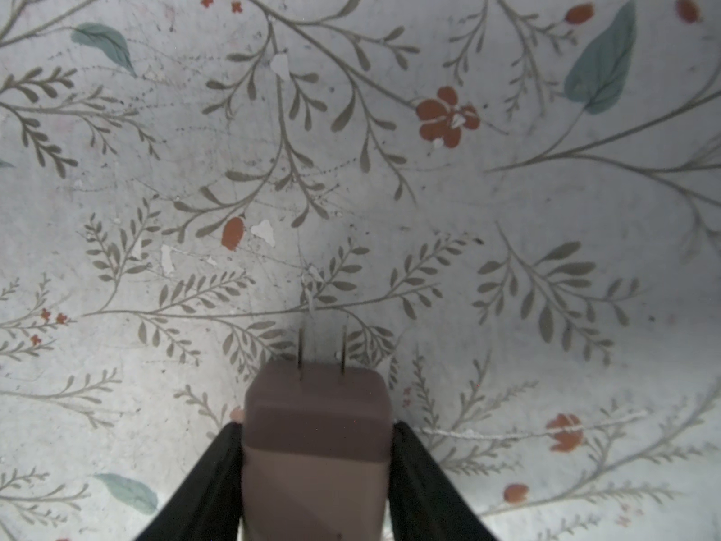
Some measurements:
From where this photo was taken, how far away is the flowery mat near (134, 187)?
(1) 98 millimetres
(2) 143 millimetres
(1) 98 millimetres
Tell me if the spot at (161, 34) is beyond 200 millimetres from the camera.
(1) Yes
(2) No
(2) No
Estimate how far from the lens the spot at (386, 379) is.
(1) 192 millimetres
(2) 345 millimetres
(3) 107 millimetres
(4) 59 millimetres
(3) 107 millimetres
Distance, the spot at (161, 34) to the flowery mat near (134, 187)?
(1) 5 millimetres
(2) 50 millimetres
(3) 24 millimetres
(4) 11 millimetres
(2) 50 millimetres
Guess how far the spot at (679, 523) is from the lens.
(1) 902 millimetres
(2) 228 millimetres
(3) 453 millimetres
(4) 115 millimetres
(4) 115 millimetres
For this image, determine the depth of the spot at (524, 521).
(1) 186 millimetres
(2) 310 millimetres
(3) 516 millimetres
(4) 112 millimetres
(4) 112 millimetres
